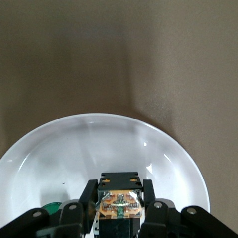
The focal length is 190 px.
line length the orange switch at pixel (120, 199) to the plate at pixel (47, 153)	69 mm
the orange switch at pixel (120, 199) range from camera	143 mm
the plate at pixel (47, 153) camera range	160 mm
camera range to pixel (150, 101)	156 mm
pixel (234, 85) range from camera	153 mm
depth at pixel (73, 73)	153 mm
